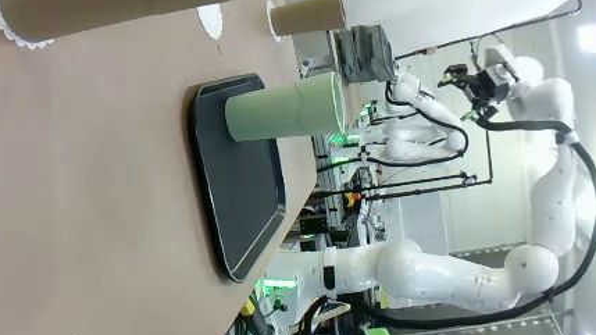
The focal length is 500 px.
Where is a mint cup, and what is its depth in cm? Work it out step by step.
Pixel: (307, 107)
Opposite edges: (281, 87), (288, 135)
Size in the image = √((288 - 281)² + (135 - 87)²) = 49 px
True size ≈ 6.6 cm
Distance = focal length × true size / size in the image = 500 × 6.6 / 49 = 67.3 cm
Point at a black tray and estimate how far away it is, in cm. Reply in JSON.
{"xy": [239, 174], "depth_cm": 73.0}
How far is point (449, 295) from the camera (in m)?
1.092
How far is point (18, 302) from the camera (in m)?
0.305
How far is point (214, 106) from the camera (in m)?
0.662
